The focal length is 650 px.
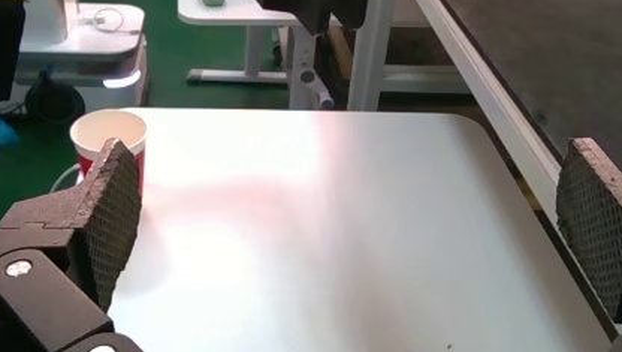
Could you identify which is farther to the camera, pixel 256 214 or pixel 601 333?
pixel 256 214

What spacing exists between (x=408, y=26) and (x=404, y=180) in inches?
20.46

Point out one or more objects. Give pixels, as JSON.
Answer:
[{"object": "paper cup", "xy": [109, 134]}]

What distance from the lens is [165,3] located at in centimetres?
319.4

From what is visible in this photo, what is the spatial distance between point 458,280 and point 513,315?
70mm

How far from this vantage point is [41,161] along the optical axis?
2136mm

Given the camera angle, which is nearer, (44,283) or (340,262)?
(44,283)

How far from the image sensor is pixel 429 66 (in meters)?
1.28

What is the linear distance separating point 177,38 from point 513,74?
243.1cm

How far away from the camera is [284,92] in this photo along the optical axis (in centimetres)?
255.8

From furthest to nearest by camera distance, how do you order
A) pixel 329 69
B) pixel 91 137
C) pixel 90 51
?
pixel 90 51 → pixel 329 69 → pixel 91 137

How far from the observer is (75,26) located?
7.421 ft

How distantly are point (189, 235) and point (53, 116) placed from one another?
1.67 meters

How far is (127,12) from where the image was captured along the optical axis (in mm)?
2375

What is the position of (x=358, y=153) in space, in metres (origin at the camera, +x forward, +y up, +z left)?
(0.935, 0.033, -0.067)

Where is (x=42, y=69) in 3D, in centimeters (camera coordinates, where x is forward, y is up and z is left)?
(218.1, 36.2, 91.3)

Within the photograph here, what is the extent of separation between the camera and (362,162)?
0.92 m

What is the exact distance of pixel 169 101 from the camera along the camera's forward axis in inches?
96.88
